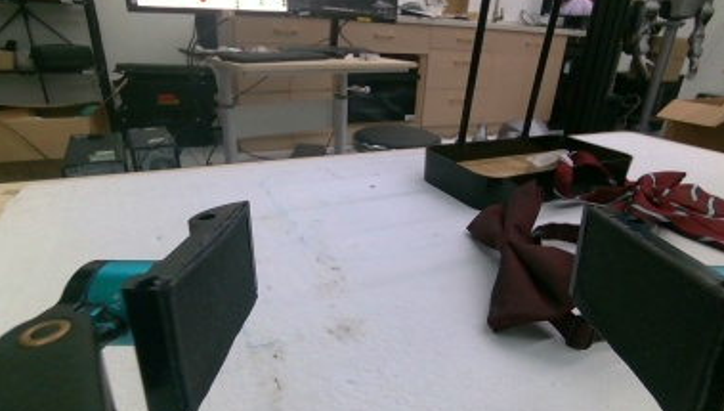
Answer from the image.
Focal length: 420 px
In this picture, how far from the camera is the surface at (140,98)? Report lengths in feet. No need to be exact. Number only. 8
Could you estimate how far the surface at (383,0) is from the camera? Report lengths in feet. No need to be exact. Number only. 6
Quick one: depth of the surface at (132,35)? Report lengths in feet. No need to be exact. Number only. 9
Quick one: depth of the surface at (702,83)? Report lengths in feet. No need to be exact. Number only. 12
